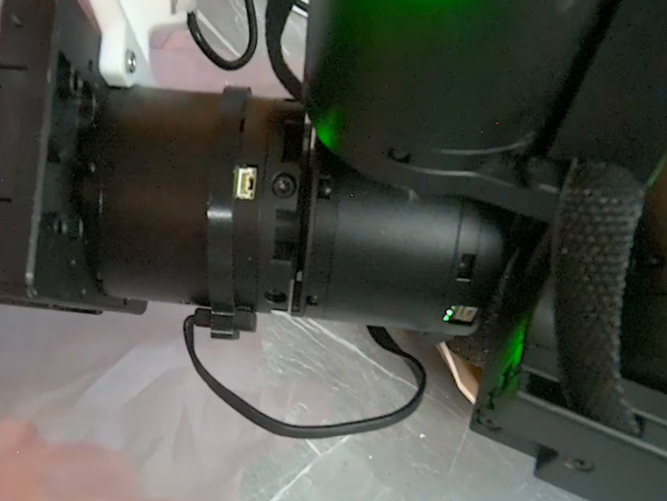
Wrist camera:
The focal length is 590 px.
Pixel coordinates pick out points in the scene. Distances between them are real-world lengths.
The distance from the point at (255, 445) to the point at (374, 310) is 0.157 m.
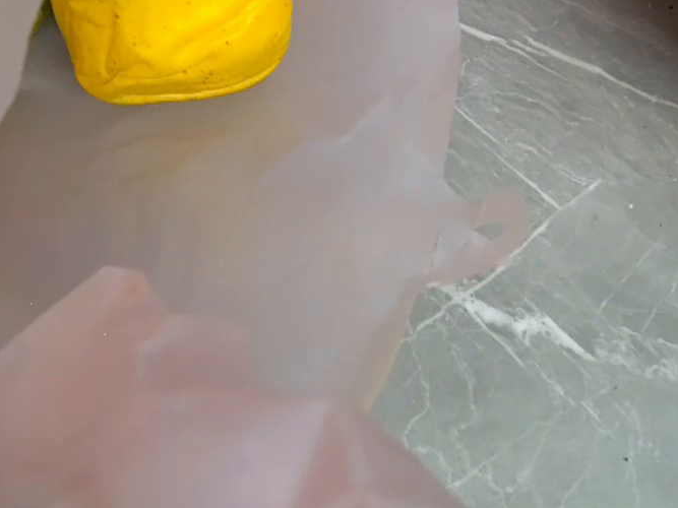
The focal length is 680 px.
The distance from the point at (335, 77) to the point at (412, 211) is 0.055 m.
